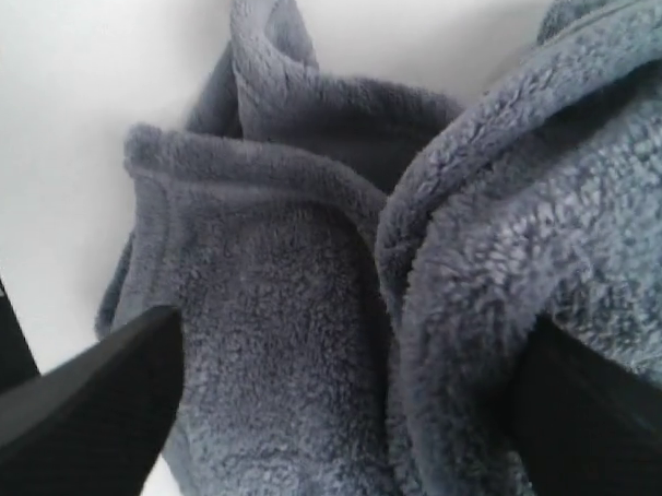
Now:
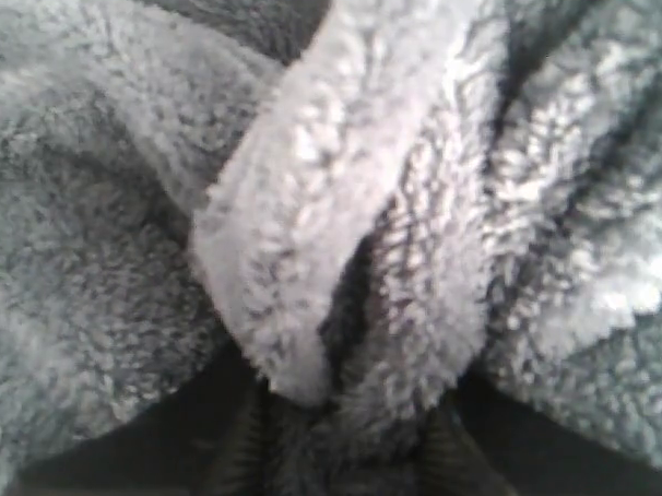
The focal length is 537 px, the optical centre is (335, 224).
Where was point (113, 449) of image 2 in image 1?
on the gripper
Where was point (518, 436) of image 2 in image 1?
on the gripper
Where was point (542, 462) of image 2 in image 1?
on the gripper
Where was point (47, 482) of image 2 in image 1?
on the gripper
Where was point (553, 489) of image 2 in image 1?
on the gripper
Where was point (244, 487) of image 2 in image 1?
on the gripper
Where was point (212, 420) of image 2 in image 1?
on the gripper
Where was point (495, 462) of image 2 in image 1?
on the gripper
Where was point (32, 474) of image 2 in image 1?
on the gripper
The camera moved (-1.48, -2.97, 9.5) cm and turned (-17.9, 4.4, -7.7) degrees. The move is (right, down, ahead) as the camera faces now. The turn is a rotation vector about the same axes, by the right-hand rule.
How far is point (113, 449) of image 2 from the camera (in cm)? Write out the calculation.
Match in image 1: it moves with the camera, so can't triangulate
Depth by eye ≈ 6.2 cm
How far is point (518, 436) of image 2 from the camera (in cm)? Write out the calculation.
Match in image 1: it moves with the camera, so can't triangulate
Depth by eye ≈ 6.7 cm
